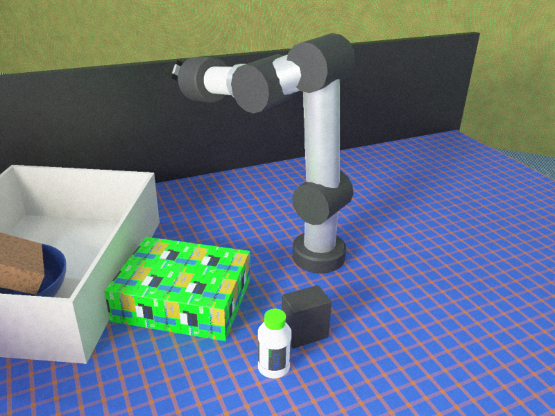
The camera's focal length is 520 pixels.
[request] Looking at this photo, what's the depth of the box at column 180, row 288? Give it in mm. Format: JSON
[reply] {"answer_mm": 832}
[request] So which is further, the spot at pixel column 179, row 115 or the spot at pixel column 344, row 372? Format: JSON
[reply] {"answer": "spot at pixel column 179, row 115"}
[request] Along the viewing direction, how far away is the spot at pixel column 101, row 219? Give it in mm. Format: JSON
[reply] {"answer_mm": 1122}
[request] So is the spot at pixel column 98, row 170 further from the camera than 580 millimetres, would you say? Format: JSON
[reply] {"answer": true}
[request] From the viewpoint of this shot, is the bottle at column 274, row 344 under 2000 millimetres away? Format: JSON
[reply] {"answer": true}
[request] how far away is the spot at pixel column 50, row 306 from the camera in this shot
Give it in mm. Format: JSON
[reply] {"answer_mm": 725}
